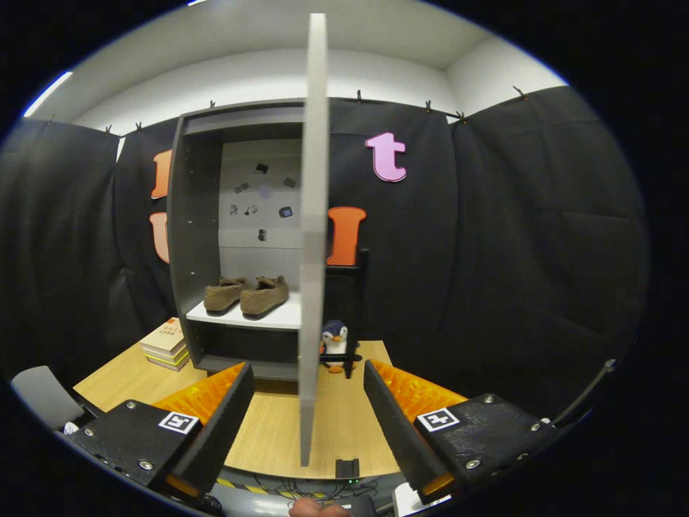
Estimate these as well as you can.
How big is the depth gap between the dark grey shoe cabinet at (193, 236) and the wooden table at (276, 430)?
(a) 145 mm
(b) 73 mm
(c) 37 mm
a
How far does the camera sit from pixel (263, 115)?
(a) 167 mm
(b) 274 mm
(c) 449 mm
c
What is the distance between the camera and the small penguin toy at (335, 341)?
(a) 465 mm
(b) 711 mm
b
